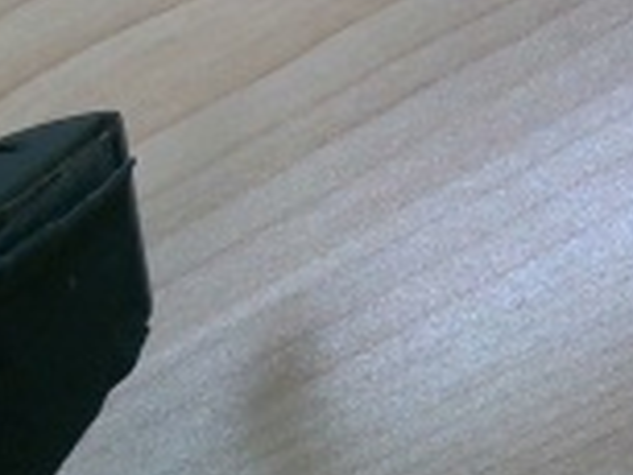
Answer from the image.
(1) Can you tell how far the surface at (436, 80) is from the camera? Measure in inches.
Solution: about 5.0 inches
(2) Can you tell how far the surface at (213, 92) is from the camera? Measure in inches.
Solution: about 5.4 inches
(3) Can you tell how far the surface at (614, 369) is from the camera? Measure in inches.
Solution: about 4.2 inches
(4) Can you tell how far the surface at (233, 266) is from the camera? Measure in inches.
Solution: about 5.0 inches
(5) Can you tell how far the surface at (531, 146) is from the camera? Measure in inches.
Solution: about 4.7 inches
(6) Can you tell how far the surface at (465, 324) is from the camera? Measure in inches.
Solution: about 4.5 inches
